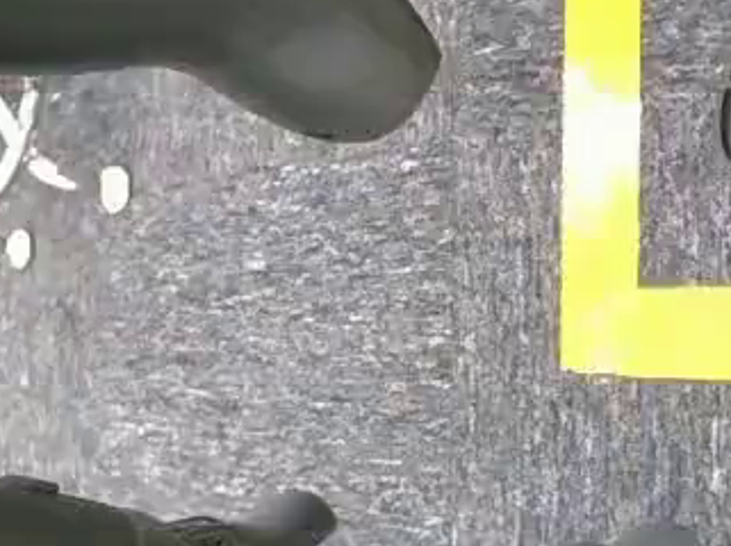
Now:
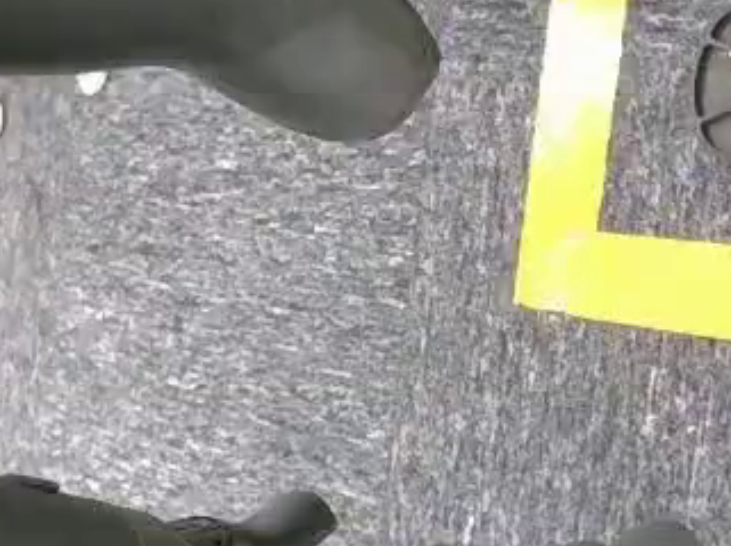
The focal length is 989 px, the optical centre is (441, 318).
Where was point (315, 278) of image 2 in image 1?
[355, 368]
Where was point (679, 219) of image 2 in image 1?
[722, 265]
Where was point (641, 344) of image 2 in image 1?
[698, 397]
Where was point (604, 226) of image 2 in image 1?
[645, 282]
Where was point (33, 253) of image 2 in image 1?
[70, 375]
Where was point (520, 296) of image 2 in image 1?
[567, 363]
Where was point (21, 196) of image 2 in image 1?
[54, 320]
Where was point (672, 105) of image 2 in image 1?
[700, 152]
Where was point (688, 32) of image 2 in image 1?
[706, 80]
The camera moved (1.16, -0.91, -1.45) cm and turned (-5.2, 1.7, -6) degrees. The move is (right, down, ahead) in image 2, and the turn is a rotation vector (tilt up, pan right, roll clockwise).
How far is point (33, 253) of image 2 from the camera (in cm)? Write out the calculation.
Match in image 1: (70, 375)
Lens distortion: small
With the camera's turn undone = (70, 375) rotated by (5.2, -1.7, 6) degrees = (37, 244)
Parallax in y = 244 - 253 = -9 px, too small to triangulate
Depth by eye ≈ 116.4 cm
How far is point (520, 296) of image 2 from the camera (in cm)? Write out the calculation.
Match in image 1: (567, 363)
Lens distortion: small
With the camera's turn undone = (567, 363) rotated by (5.2, -1.7, 6) degrees = (537, 285)
Parallax in x = 537 - 520 = 17 px
Pixels from centre = 537 - 441 = 96 px
Depth = (focal length * move right - pixels from centre * move ahead) / parallax = (989 * 1.16 - 96 * (-1.45)) / 17 = (1147.24 - (-139.2)) / 17 = 1286.44 / 17 = 75.7 cm
